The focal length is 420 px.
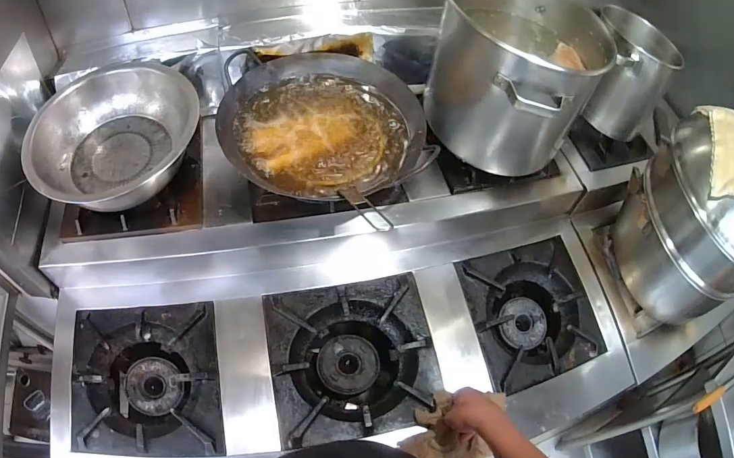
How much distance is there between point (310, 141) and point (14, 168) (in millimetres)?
597

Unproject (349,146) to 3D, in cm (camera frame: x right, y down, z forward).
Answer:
(-3.1, -15.7, 78.2)

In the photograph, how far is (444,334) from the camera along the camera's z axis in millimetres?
799

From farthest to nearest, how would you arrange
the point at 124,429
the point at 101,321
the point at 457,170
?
the point at 457,170, the point at 101,321, the point at 124,429

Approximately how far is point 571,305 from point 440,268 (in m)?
0.359

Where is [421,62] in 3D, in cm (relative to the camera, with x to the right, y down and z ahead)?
(15.4, -42.9, 102.8)

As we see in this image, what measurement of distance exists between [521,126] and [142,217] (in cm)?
77.9

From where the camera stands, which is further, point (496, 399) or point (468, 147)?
point (468, 147)

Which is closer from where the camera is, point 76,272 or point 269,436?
point 269,436

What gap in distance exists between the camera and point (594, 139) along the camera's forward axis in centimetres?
99.9

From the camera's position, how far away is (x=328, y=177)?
731 mm

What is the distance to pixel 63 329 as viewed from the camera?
67.0 centimetres

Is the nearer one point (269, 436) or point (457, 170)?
point (269, 436)

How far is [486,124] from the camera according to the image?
781 mm

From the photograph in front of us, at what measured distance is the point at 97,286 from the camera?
78.4 cm

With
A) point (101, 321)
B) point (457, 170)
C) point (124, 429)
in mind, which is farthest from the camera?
point (457, 170)

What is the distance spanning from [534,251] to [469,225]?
217 mm

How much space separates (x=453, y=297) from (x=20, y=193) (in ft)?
2.945

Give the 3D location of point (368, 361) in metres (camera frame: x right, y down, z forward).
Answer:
(0.011, 0.271, 0.820)

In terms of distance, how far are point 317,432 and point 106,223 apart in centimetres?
56.0

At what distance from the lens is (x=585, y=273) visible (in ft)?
2.983

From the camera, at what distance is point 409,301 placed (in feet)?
2.712

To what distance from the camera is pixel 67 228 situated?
672 millimetres
